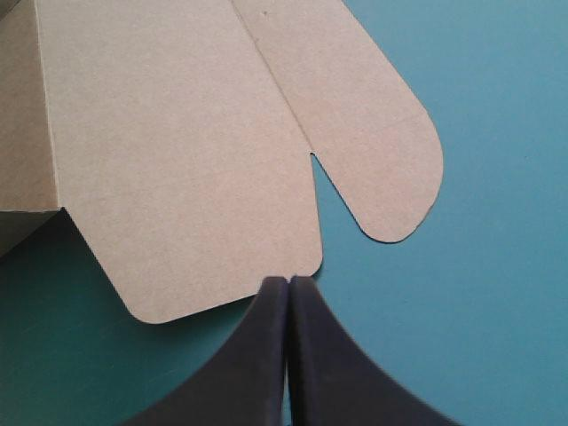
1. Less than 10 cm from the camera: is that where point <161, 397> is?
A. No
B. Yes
A
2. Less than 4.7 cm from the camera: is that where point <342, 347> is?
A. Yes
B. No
B
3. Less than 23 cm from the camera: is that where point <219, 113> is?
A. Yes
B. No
B
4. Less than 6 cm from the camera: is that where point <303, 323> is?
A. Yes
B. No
B
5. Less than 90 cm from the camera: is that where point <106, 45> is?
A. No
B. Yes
B
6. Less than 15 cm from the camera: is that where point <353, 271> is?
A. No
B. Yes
A
